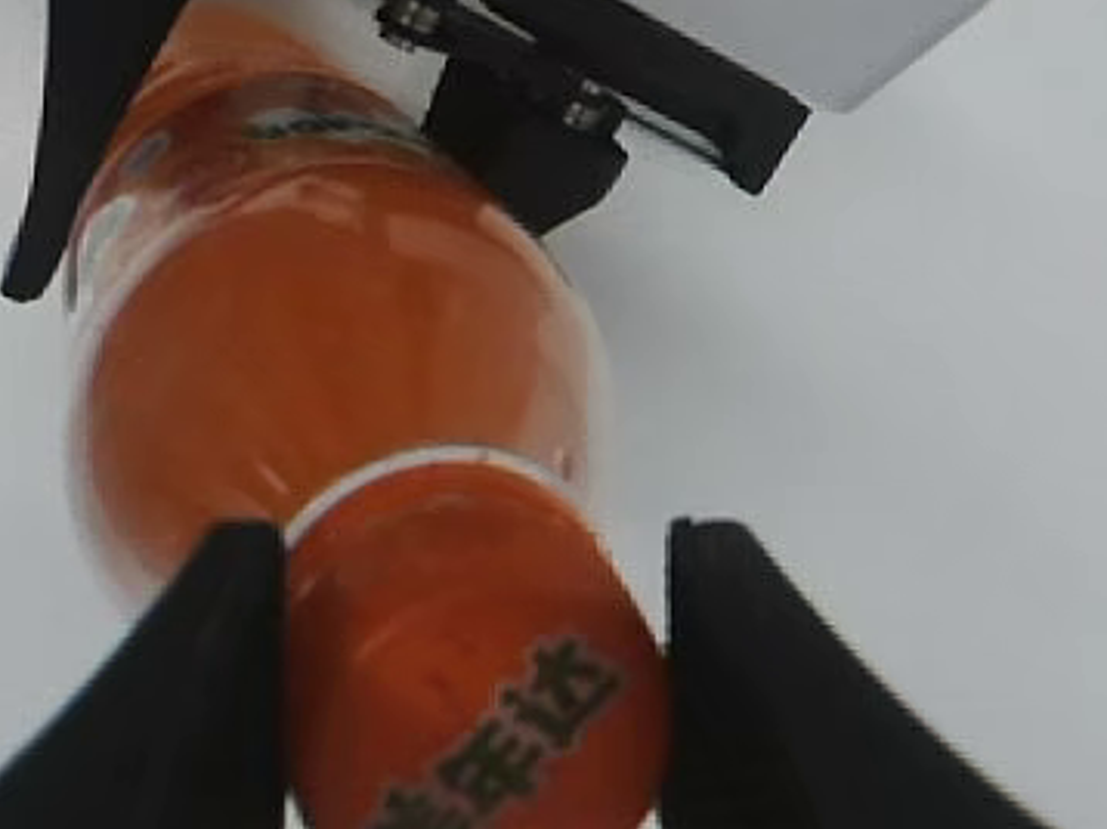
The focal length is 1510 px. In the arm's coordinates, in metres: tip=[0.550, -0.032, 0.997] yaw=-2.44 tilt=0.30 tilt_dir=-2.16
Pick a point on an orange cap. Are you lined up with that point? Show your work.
Orange cap: at (474, 728)
Where the gripper would land: (481, 647)
Gap right in the image ≈ -0.004 m
Gap up in the image ≈ 0.001 m
Image right, in the arm's axes = (cos(yaw), sin(yaw)) = (cos(-2.44), sin(-2.44)) = (-0.764, -0.645)
Image up, in the arm's axes = (-sin(yaw), cos(yaw)) = (0.645, -0.764)
Move = gap right × image right + gap up × image up = -0.004 × (-0.764, -0.645) + 0.001 × (0.645, -0.764) = (0.004, 0.002) m
Target = tip + move = (0.550, -0.032) + (0.004, 0.002) = (0.554, -0.030) m
Distance to move = √(0.004² + 0.002²) = 0.004 m
Lined up (within 0.02 m)? 0.004 < 0.02, so yes
